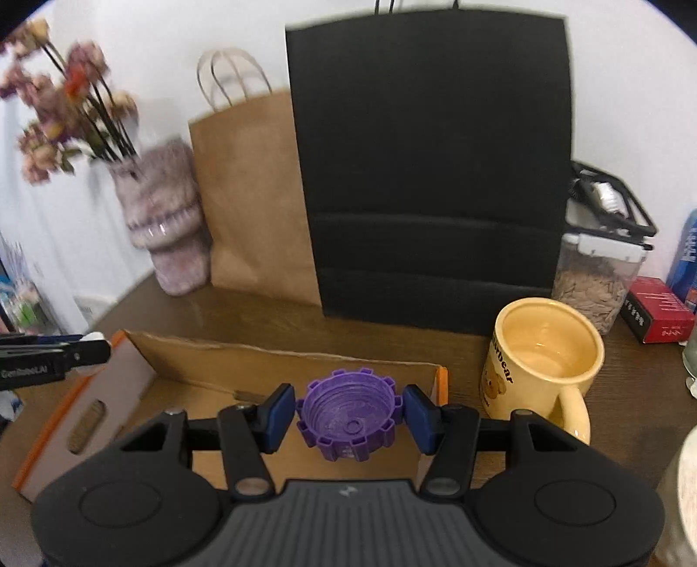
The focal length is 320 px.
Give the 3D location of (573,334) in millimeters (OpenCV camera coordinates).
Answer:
(190, 16, 227)

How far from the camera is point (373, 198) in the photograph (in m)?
0.289

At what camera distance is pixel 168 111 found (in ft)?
1.280

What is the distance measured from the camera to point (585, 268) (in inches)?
10.21

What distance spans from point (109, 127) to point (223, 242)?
0.267 meters

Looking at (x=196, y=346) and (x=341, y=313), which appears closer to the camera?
(x=196, y=346)

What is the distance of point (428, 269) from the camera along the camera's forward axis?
0.313 m

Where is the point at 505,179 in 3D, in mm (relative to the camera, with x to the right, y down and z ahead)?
(131, -114, 234)

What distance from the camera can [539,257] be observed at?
0.858 ft

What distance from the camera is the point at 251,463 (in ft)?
0.211

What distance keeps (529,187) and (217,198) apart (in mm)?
387

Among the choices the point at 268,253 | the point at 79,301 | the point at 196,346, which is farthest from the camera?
the point at 79,301

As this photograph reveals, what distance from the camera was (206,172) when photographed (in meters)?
0.397

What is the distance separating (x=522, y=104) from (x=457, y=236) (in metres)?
0.137

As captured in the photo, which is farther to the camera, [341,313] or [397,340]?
[341,313]

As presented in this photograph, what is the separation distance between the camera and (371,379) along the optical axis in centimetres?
15.1

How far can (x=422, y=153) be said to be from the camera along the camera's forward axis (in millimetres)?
247

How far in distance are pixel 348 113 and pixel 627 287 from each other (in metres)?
0.335

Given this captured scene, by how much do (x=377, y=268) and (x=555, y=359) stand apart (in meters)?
0.200

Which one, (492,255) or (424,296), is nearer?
(492,255)

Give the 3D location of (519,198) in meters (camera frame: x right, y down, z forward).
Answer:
(0.145, -0.100, 0.238)

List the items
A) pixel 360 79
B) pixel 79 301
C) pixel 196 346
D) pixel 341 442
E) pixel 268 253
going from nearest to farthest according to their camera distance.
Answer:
1. pixel 341 442
2. pixel 360 79
3. pixel 196 346
4. pixel 268 253
5. pixel 79 301

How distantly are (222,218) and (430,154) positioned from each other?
303 mm
